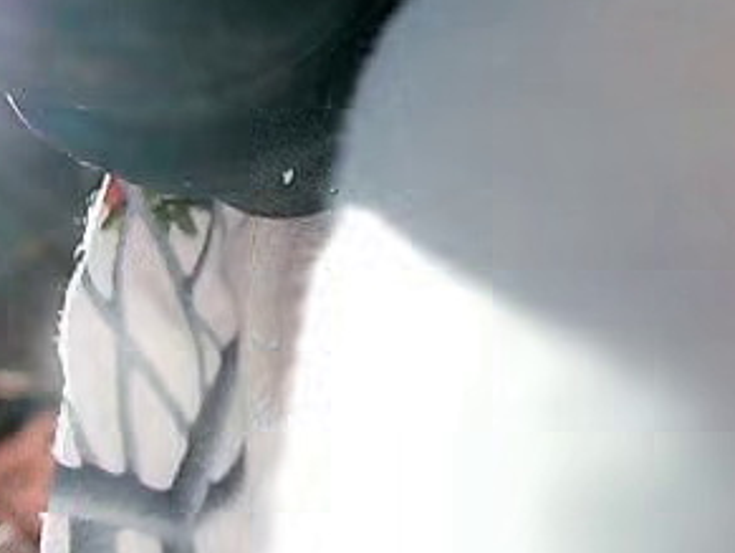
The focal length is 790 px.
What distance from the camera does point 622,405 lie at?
0.077m

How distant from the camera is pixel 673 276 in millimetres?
81

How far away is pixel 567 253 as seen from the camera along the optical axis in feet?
0.284

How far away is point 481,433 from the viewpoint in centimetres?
8.6

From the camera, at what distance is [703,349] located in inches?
2.97

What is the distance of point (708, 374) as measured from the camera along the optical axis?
0.243 ft
